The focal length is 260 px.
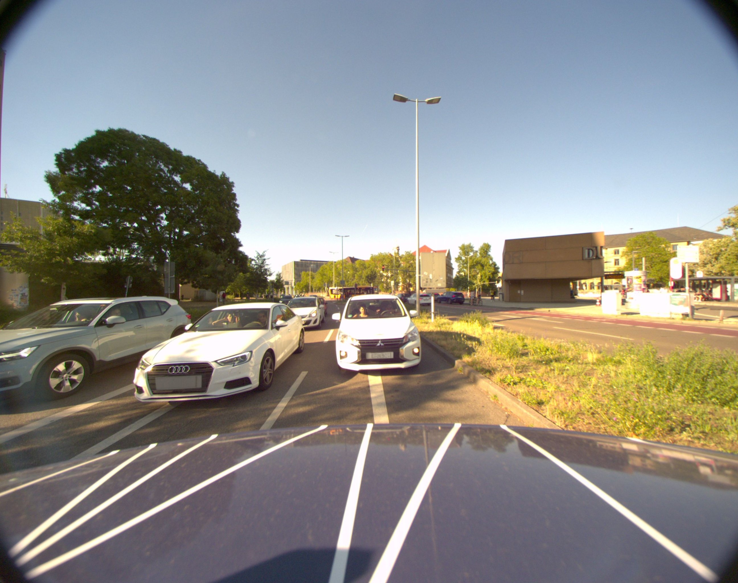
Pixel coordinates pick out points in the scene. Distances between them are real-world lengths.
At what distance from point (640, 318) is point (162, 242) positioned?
37.9 m

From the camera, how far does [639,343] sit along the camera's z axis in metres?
7.95

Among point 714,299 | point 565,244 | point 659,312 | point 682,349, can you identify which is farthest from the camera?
point 714,299

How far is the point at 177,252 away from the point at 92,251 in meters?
17.4

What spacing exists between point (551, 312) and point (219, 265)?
2597 centimetres

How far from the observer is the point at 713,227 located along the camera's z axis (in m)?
57.7

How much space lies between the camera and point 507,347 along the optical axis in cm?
593

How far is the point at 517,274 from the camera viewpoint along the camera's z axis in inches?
1188

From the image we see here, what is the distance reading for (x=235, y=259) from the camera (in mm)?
33528

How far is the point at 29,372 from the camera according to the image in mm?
3775

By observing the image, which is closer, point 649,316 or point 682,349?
point 682,349

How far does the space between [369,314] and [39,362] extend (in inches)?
242

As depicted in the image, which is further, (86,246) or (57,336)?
(86,246)

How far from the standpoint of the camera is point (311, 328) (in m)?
11.0

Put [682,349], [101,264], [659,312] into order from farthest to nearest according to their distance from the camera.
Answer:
[659,312]
[101,264]
[682,349]

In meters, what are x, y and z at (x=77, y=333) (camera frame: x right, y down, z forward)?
(-5.28, 0.71, 4.67)

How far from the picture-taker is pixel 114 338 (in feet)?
16.7

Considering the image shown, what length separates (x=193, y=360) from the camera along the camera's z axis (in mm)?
3678

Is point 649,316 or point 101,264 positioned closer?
point 101,264

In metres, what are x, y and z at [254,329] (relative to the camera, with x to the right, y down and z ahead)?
(-2.46, 0.74, 5.49)

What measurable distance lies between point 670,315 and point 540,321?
5.21 m

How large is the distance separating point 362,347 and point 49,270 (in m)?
13.1

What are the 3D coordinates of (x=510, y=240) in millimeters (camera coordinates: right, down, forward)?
(16495, -6263, 30441)
